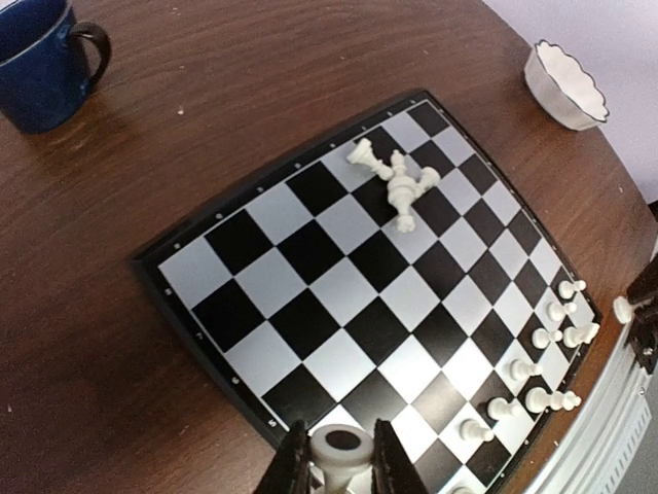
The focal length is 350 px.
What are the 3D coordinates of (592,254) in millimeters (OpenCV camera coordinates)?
(280, -2, 311)

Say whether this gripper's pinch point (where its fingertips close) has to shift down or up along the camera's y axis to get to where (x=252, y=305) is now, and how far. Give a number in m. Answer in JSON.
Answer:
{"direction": "up", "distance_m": 0.025}

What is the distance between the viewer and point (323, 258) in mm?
213

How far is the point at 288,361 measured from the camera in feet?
0.62

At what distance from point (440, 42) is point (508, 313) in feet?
1.04

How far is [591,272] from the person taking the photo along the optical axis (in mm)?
303

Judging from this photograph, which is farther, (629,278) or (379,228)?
(629,278)

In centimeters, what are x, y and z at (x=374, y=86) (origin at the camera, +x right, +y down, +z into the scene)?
(3.3, -15.6, 29.2)

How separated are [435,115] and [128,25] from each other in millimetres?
317

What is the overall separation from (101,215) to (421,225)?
22.4 centimetres

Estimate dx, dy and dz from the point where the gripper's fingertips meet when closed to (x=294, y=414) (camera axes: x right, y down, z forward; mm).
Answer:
(-26, 36, 88)

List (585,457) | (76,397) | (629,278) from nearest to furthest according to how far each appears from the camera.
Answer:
(76,397) < (585,457) < (629,278)

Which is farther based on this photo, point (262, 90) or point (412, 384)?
point (262, 90)

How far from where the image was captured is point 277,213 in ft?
0.70

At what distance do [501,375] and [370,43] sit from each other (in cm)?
33.0

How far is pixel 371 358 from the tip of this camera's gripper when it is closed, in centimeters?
11.1

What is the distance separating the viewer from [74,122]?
8.26 inches

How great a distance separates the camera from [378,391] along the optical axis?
0.20m

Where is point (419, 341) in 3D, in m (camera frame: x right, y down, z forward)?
(0.052, 0.054, 0.213)

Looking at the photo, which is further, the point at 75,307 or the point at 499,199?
the point at 499,199

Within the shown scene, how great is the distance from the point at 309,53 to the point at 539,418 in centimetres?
37.2

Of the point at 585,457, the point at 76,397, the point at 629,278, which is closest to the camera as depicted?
the point at 76,397

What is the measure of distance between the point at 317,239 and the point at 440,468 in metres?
0.17

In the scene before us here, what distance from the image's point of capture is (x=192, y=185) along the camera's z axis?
8.72 inches

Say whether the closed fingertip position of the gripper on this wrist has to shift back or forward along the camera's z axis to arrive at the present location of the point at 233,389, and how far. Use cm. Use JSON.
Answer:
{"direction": "forward", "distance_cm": 8.4}

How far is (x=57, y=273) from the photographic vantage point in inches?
7.05

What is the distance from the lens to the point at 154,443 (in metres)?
0.17
